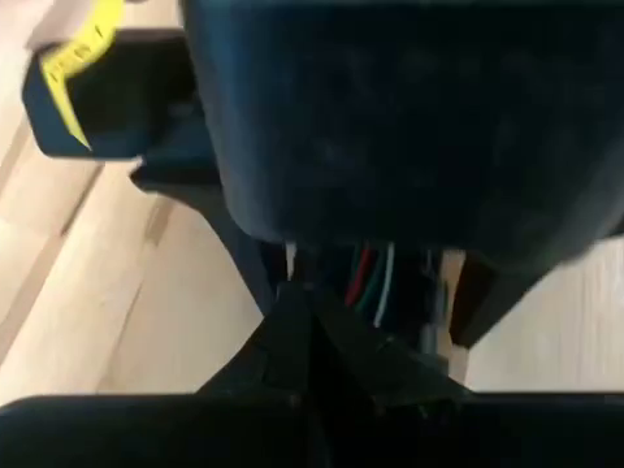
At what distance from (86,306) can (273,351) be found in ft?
0.45

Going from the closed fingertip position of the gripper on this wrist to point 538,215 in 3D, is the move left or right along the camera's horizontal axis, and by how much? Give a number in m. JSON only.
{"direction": "right", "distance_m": 0.026}

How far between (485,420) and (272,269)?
0.11 metres

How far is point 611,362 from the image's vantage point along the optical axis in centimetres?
16.3

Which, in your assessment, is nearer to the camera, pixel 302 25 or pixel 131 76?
pixel 302 25

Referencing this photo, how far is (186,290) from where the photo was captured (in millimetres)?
174

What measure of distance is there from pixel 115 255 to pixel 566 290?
18.6cm

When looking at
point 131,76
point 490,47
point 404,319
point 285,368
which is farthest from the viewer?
point 404,319

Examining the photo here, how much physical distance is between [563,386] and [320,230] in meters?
0.15

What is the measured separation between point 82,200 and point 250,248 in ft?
0.37

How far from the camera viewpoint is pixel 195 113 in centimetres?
9.8

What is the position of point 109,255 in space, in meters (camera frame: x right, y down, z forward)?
(-0.091, 0.010, 0.182)

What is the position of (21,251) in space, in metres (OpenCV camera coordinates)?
(-0.136, 0.008, 0.184)

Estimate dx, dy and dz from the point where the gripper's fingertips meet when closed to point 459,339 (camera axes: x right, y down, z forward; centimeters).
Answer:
(4.9, 1.6, 3.4)

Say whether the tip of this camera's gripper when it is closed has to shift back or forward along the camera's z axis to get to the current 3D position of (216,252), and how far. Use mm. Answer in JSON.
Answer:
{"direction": "forward", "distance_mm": 71}

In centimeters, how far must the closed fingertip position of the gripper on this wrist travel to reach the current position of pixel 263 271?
3.2

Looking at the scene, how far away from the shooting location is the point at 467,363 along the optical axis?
0.532ft

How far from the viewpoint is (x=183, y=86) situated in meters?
0.10

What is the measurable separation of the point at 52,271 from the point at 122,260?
3.3cm

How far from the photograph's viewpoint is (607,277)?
175 millimetres

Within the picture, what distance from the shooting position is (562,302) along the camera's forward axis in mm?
171

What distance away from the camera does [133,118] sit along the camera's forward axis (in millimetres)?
94

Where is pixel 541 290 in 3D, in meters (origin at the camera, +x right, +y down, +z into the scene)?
(0.088, 0.022, 0.173)

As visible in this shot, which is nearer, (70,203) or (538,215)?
(538,215)

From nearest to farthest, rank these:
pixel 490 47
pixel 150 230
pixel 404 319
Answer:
pixel 490 47
pixel 404 319
pixel 150 230

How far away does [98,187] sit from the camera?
0.642 ft

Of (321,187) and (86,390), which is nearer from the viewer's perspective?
(321,187)
